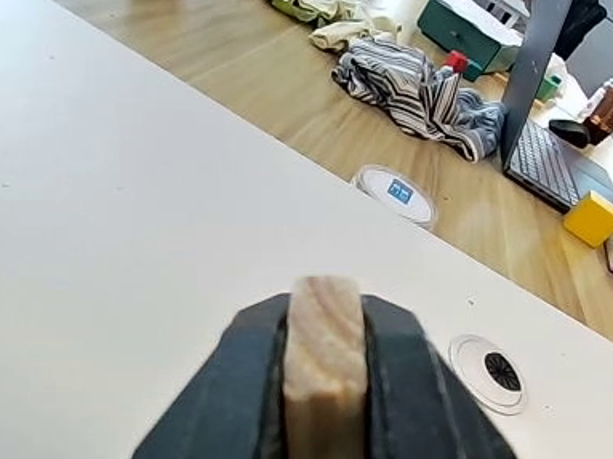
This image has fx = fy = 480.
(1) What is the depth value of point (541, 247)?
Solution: 0.56 m
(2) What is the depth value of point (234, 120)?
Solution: 0.41 m
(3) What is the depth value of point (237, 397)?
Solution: 0.06 m
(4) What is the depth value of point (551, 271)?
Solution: 0.52 m
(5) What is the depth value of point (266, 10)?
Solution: 0.70 m
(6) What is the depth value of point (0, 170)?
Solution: 0.26 m
